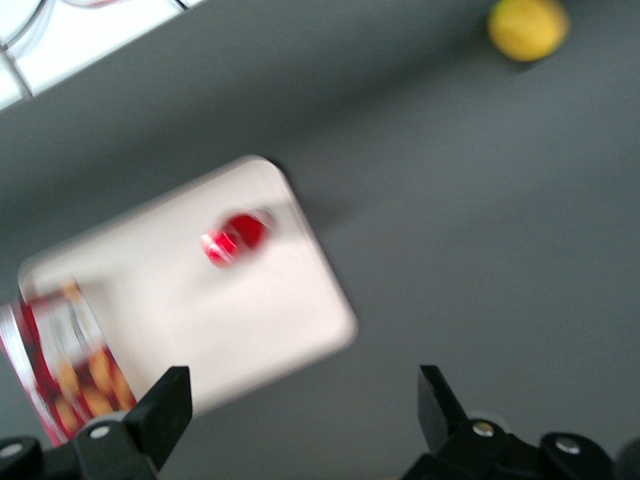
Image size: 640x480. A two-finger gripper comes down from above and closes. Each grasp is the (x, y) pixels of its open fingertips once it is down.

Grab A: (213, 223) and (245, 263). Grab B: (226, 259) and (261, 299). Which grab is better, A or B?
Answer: A

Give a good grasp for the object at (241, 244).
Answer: [[212, 219], [253, 257]]

